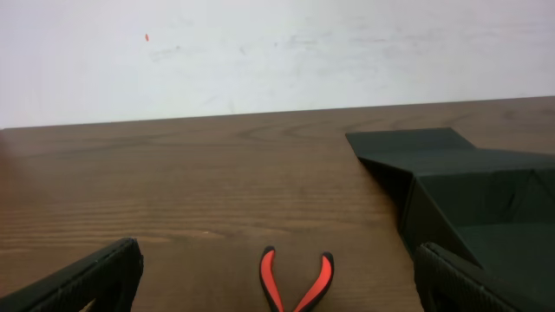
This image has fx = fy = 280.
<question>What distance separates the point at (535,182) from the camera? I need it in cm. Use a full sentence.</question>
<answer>Judging by eye, the point at (535,182) is 28.6 cm from the camera.</answer>
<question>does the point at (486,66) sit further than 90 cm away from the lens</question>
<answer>no</answer>
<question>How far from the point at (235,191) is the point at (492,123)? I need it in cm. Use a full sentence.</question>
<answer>The vector from the point at (492,123) to the point at (235,191) has a length of 50.1 cm.</answer>
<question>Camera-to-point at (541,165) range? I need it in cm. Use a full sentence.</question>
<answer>The z-distance from the camera to the point at (541,165) is 27.7 cm.</answer>
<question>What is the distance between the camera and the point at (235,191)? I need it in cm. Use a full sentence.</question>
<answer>The estimated depth of the point at (235,191) from the camera is 39.1 cm.</answer>
